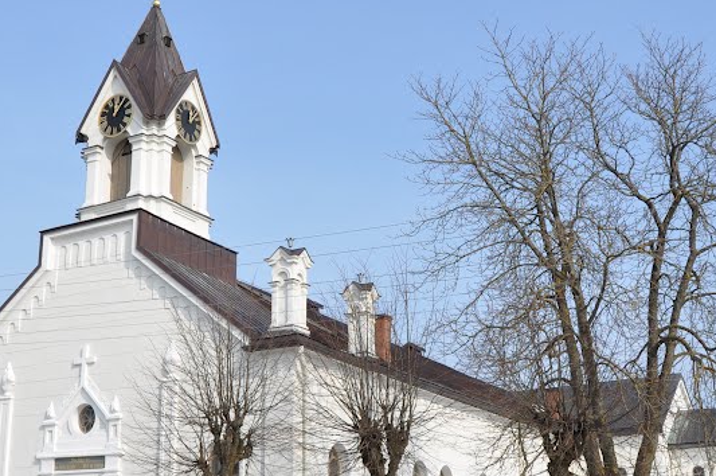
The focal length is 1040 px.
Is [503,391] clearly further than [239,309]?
No

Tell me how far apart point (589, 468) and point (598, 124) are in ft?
24.5

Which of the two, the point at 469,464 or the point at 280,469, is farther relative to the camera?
the point at 469,464

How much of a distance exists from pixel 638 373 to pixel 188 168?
1823 cm

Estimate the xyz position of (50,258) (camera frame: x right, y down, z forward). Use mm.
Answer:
(-9484, 649, 32000)

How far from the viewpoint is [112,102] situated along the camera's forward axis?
3414cm

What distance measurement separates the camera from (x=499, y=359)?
21.3 m

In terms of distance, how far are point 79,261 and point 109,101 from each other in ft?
19.3

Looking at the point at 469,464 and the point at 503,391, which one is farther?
the point at 469,464

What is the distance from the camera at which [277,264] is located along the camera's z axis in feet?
91.8

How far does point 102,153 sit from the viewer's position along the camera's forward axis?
33982 millimetres

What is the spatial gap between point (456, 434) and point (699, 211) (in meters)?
14.7

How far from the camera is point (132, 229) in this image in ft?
100

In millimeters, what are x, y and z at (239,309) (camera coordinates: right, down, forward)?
(-3368, 2053, 29605)

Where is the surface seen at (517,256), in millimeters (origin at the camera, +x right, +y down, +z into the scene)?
(3394, 394, 22275)

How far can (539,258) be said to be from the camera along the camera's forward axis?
22000mm

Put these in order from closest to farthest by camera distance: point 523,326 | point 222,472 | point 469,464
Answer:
1. point 523,326
2. point 222,472
3. point 469,464

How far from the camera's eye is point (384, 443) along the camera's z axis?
24.4 m

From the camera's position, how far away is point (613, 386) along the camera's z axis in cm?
2393

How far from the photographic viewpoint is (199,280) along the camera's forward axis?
31058mm

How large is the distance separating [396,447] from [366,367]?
2088 mm

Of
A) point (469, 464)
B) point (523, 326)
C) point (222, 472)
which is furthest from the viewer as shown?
point (469, 464)

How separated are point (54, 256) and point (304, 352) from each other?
983 cm
